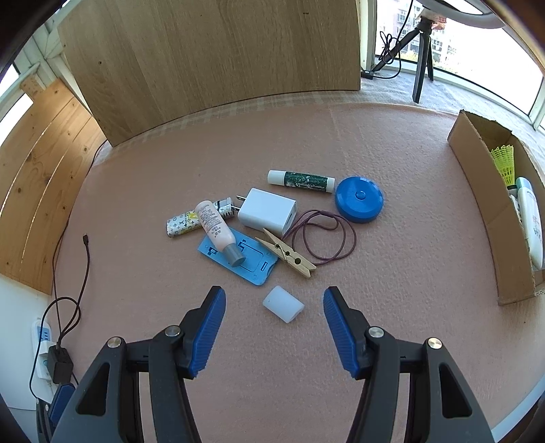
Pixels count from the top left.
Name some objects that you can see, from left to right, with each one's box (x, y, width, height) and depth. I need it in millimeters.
patterned lighter: [166, 197, 68, 40], 217 mm
white plastic bottle: [195, 200, 51, 67], 188 mm
blue plastic card: [198, 229, 80, 57], 193 mm
white power adapter: [237, 188, 60, 48], 193 mm
wooden clothespin: [255, 229, 61, 49], 179 mm
white cylindrical cap: [263, 286, 41, 37], 169 mm
white cylindrical cap: [267, 170, 19, 16], 217 mm
green lip balm tube: [267, 170, 68, 23], 213 mm
purple elastic cord: [281, 210, 76, 56], 196 mm
white cylindrical cap: [326, 178, 9, 15], 203 mm
blue round tape measure: [335, 177, 49, 46], 191 mm

